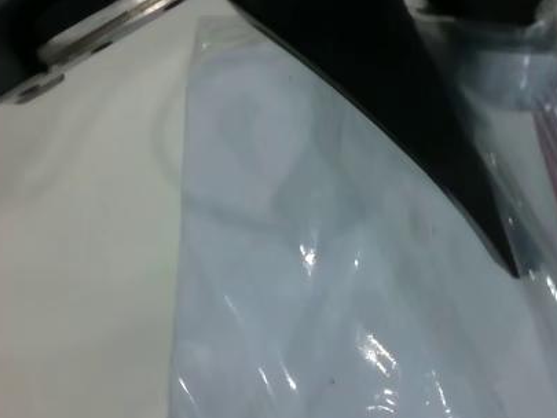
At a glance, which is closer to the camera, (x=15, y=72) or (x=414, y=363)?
(x=15, y=72)

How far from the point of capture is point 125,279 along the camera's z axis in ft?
1.18

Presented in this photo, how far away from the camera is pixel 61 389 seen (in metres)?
0.36

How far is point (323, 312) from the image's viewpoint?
310 millimetres

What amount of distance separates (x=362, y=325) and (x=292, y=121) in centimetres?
9.2

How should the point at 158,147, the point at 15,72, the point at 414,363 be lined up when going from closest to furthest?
the point at 15,72, the point at 414,363, the point at 158,147

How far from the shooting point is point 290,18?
15.8 cm

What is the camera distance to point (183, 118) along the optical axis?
37.4 centimetres

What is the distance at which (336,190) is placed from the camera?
32.4cm

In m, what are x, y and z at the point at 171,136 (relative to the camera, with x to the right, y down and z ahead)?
(-0.047, -0.032, 0.374)

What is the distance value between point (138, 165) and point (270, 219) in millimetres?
76

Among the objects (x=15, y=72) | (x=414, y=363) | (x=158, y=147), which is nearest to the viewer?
(x=15, y=72)

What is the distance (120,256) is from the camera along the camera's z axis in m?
0.37

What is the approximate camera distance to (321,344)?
1.006 ft

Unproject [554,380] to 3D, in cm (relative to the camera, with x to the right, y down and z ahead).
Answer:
(8.8, 5.5, 26.3)

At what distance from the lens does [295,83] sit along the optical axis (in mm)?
349

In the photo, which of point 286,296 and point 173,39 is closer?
point 286,296

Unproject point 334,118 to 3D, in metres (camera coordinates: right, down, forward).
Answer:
(0.022, -0.036, 0.333)

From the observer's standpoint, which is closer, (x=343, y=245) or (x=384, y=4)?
(x=384, y=4)

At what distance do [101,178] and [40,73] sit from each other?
9.09 inches

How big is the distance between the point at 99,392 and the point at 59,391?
21 mm

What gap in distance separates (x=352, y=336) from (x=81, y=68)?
200 mm

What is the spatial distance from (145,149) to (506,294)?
17.8 centimetres
